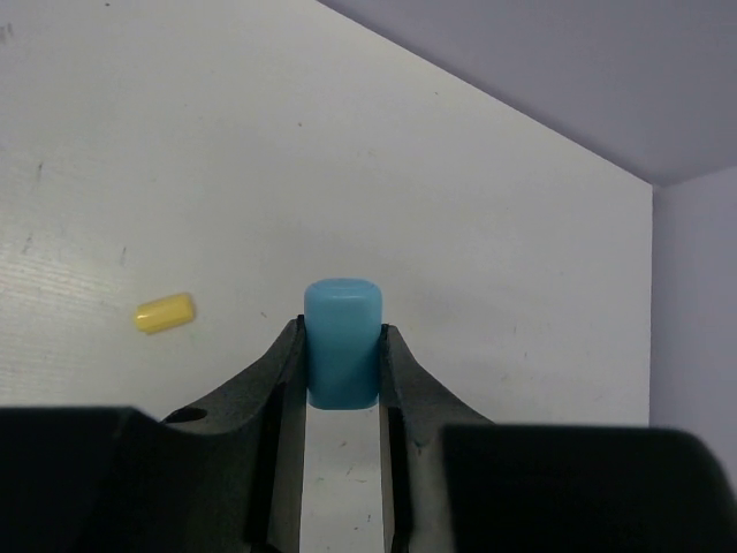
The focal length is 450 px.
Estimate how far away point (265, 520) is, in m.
0.08
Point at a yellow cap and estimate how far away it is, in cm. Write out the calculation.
Position in the image: (164, 312)
Edges: (159, 298), (168, 328)
Span in the image = √((168 - 159)² + (328 - 298)²) = 31 px
True span ≈ 2.5 cm
Distance = focal length · true span / span in the image = 450 · 2.5 / 31 = 36.3 cm
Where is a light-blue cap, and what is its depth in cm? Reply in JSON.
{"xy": [342, 340], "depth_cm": 13.3}
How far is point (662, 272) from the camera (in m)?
0.74
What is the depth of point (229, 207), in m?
0.41
